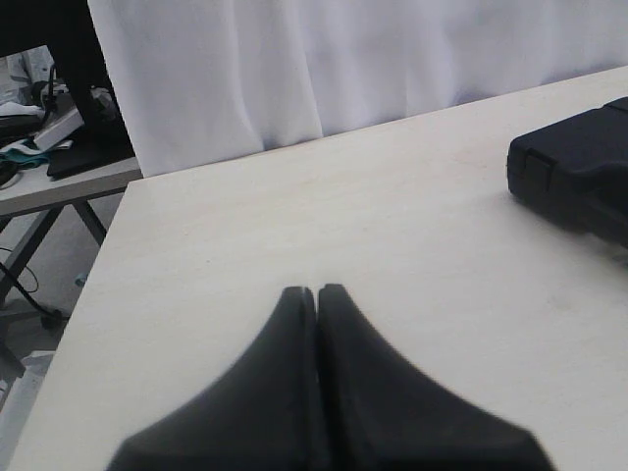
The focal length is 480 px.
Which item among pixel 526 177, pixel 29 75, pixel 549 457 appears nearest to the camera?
pixel 549 457

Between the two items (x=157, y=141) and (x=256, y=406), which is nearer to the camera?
(x=256, y=406)

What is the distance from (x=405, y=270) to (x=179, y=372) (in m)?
0.199

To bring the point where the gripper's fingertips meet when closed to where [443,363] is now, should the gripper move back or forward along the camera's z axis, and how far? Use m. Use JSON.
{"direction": "forward", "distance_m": 0.207}

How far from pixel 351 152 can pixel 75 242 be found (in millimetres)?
1549

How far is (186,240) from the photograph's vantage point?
1.713ft

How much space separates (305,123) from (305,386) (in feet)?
1.991

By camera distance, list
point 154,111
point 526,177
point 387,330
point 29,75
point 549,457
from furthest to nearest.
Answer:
point 29,75
point 154,111
point 526,177
point 387,330
point 549,457

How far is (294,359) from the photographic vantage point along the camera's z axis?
0.080 meters

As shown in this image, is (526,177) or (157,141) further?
(157,141)

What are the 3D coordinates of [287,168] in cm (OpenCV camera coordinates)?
(-3.1, -5.9, 62.2)

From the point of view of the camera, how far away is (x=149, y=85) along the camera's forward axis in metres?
0.614

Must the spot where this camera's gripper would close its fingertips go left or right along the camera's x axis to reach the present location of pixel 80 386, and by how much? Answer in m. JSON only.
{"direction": "left", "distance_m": 0.179}

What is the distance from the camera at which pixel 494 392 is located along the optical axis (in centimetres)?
30.1

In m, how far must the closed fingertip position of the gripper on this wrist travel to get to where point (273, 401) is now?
0.054

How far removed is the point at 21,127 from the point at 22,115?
0.217 ft

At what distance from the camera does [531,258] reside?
0.394 meters

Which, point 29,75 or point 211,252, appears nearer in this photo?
point 211,252

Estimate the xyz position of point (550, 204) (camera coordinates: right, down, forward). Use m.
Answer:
(0.203, -0.008, 0.414)

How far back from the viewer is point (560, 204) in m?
0.403

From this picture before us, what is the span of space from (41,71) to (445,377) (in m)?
1.129

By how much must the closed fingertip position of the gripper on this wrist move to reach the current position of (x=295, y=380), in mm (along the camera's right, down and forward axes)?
(-4, -7, -46)

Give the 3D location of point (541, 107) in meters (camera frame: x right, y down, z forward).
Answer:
(0.294, -0.137, 0.627)

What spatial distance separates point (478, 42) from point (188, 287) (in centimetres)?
49.5

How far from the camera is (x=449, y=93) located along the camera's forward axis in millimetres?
682

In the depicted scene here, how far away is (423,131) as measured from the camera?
0.636 metres

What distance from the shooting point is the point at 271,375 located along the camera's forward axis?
0.075m
